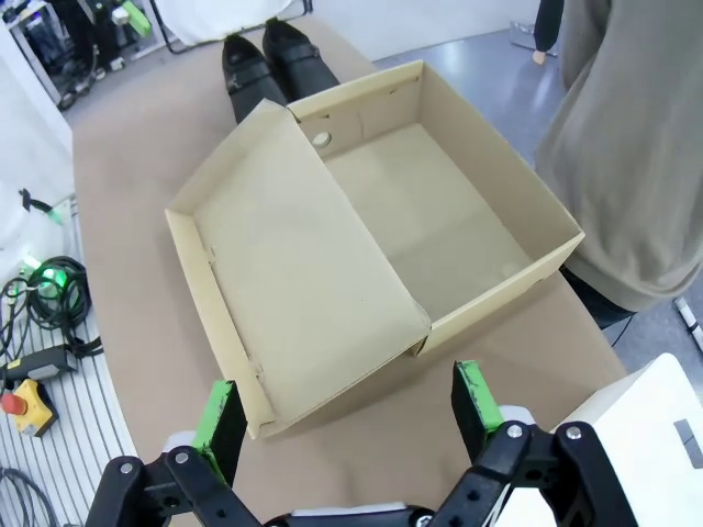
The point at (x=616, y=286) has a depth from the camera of 0.557 metres.
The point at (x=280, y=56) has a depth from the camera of 0.576 metres.
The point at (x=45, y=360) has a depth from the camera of 0.552 metres.
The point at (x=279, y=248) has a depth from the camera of 0.441 metres.
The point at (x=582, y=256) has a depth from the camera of 0.583 metres.
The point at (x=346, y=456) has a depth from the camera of 0.408 metres.
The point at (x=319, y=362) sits 0.395 metres from the camera.
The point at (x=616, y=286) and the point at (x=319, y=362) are 0.503 metres apart.
